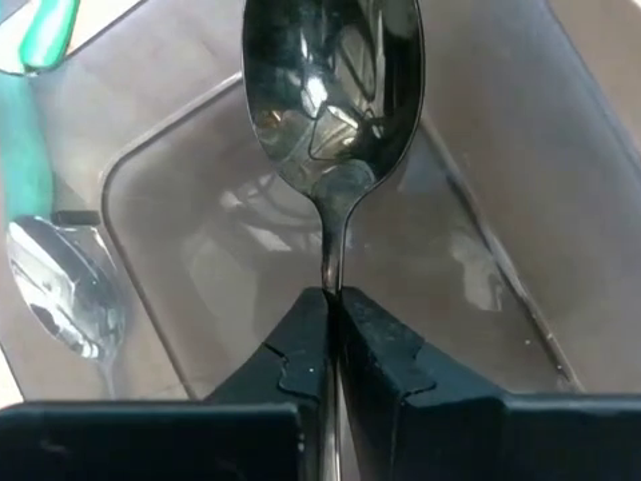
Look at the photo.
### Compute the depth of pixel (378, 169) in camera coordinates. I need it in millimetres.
About 104 mm

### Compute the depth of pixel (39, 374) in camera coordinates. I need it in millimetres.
About 181 mm

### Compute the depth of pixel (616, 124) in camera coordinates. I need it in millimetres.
About 127 mm

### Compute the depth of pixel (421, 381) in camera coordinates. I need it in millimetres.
About 63 mm

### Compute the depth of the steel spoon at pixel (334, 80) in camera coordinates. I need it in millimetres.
About 98 mm

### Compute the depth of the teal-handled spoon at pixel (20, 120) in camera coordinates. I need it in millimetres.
About 176 mm

